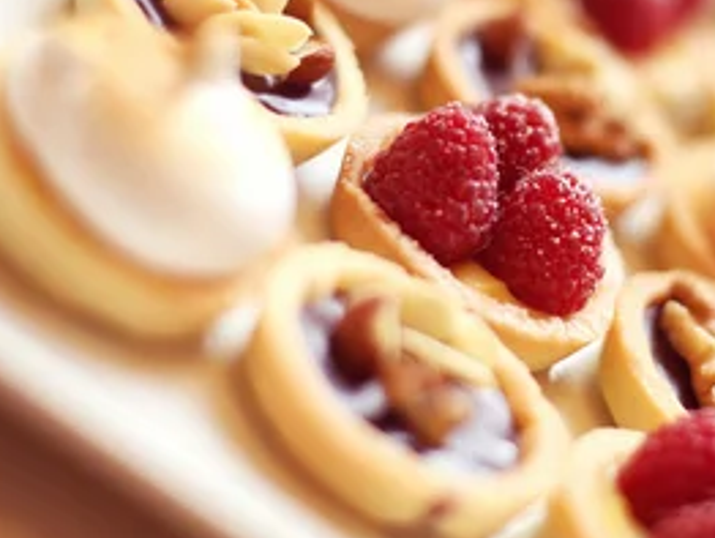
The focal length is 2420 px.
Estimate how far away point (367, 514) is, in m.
0.31
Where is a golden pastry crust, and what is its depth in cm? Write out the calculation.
Position in the image: (369, 449)
Endpoints: (266, 301), (519, 512)
Size in the image = √((519 − 266)² + (512 − 301)²) = 329 px
Real size ≈ 4.3 cm
Distance = focal length × real size ÷ size in the image = 2420 × 4.3 ÷ 329 = 31.6 cm
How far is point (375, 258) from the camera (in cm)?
33.0
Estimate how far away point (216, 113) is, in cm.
31.4
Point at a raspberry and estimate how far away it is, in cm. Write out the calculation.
Position in the image: (440, 181)
Endpoints: (435, 110), (443, 263)
Size in the image = √((443 − 435)² + (263 − 110)²) = 153 px
Real size ≈ 2.1 cm
Distance = focal length × real size ÷ size in the image = 2420 × 2.1 ÷ 153 = 33.2 cm
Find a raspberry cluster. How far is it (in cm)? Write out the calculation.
Position in the image: (495, 200)
Endpoints: (399, 132), (601, 274)
Size in the image = √((601 − 399)² + (274 − 132)²) = 247 px
Real size ≈ 3.5 cm
Distance = focal length × real size ÷ size in the image = 2420 × 3.5 ÷ 247 = 34.3 cm
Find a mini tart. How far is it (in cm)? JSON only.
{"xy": [72, 238], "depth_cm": 30.5}
